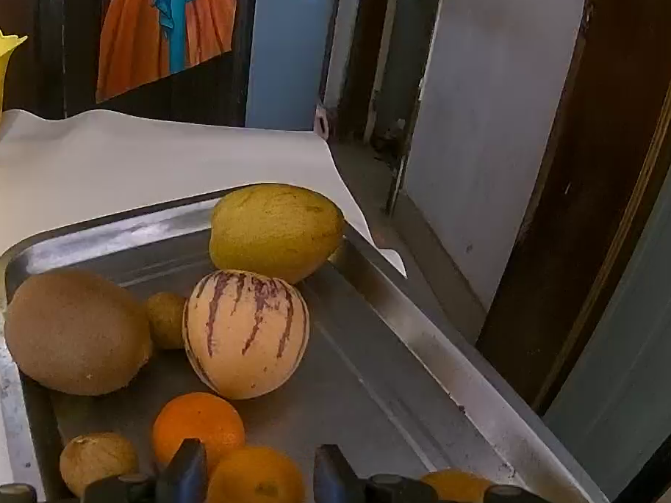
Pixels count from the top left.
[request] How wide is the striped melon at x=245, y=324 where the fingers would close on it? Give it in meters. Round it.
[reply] Around 0.05 m, I'd say.
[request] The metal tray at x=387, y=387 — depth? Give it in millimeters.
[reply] 242 mm from the camera.
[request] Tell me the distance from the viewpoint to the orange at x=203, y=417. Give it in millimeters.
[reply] Close to 193 mm.
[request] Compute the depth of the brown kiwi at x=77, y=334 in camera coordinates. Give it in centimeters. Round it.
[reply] Its depth is about 20 cm.
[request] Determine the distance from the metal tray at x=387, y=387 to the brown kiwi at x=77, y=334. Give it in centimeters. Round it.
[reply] Around 14 cm, point to point.
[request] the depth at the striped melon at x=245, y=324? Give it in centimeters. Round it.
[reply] Somewhere near 21 cm.
